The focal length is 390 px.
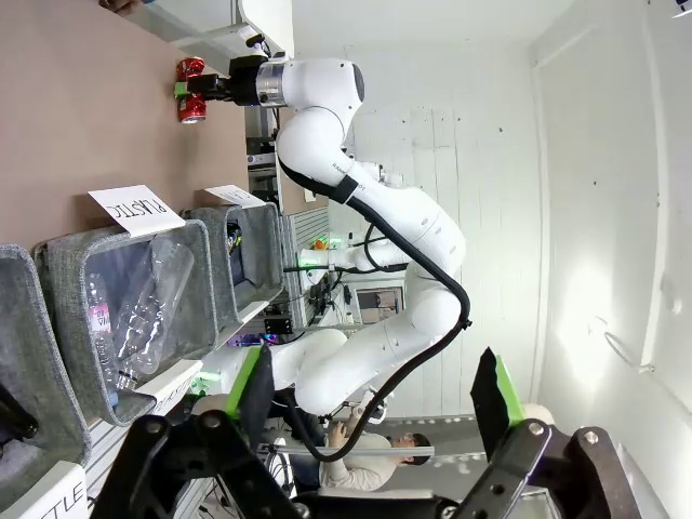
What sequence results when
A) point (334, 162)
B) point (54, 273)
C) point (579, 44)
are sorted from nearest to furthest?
point (54, 273) < point (334, 162) < point (579, 44)

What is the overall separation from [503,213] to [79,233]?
348.7cm

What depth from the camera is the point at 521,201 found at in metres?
3.33

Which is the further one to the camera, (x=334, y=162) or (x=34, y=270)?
(x=334, y=162)

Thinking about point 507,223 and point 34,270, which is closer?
point 34,270

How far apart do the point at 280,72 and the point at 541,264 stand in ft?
11.31

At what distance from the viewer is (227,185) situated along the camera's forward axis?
893mm

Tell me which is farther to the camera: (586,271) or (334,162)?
(586,271)

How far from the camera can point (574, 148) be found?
97.35 inches

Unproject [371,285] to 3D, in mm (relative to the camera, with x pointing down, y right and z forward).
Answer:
(162, 198, 3047)

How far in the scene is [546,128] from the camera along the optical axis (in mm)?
2963

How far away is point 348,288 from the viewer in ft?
10.00

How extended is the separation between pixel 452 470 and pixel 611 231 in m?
2.43

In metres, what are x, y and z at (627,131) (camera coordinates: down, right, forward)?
(-0.750, 1.578, 1.702)

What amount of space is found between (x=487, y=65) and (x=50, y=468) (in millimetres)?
3863

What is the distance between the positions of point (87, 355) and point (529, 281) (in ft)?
12.23

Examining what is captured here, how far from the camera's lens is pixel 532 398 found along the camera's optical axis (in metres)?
3.70

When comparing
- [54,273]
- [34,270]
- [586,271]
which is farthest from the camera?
[586,271]

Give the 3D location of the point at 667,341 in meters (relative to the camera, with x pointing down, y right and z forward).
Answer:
(0.382, 1.619, 1.468)

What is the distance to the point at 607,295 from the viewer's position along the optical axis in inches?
85.02

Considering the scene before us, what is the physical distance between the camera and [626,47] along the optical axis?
4.894ft

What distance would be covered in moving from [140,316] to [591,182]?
2.71m

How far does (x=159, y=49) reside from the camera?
587mm
